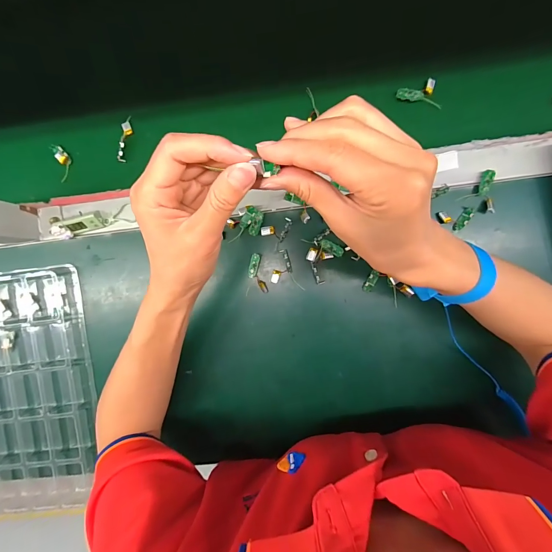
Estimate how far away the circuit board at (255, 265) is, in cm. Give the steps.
Endpoints: (257, 253), (250, 278)
True size ≈ 3.1 cm
Apparent size = √((257 − 250)² + (278 − 253)²) = 26 px
Focal length ≈ 320 px
Depth = focal length × true size ÷ apparent size = 320 × 3.1 ÷ 26 = 38.2 cm
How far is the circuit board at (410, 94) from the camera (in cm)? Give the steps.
Endpoints: (395, 93), (425, 97)
True size ≈ 3.4 cm
Apparent size = √((425 − 395)² + (97 − 93)²) = 30 px
Depth = focal length × true size ÷ apparent size = 320 × 3.4 ÷ 30 = 36.3 cm
